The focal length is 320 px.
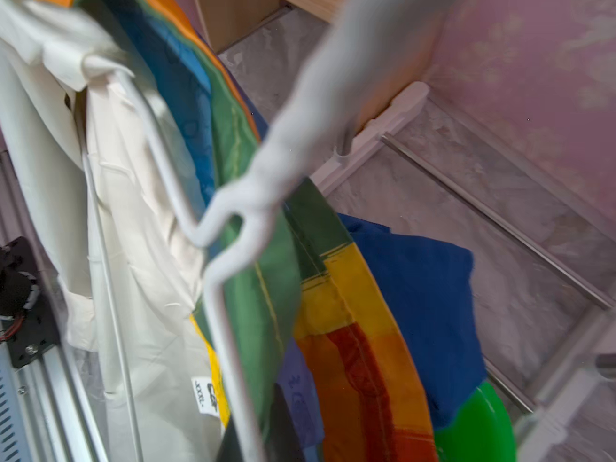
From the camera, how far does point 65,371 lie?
410 mm

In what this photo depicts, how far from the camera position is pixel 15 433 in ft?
1.24

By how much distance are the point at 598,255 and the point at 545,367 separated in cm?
17.7

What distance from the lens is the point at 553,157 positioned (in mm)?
550

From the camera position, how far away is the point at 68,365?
41.3 centimetres

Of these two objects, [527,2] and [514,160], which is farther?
[514,160]

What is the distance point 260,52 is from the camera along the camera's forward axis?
654 mm

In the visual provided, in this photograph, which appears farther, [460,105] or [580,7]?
[460,105]

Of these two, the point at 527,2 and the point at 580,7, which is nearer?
the point at 580,7

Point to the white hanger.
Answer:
(272, 151)

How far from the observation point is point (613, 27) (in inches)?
16.23

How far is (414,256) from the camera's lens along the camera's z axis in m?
0.28

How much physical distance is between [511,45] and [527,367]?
1.333ft

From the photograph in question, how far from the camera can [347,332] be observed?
16.5cm

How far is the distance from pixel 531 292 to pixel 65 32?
556 mm

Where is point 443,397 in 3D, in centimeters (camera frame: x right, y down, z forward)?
(10.2, 12.1, 27.2)

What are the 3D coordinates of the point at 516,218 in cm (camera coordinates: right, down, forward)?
(29.9, -1.9, 52.5)

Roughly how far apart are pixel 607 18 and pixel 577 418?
42.5 centimetres
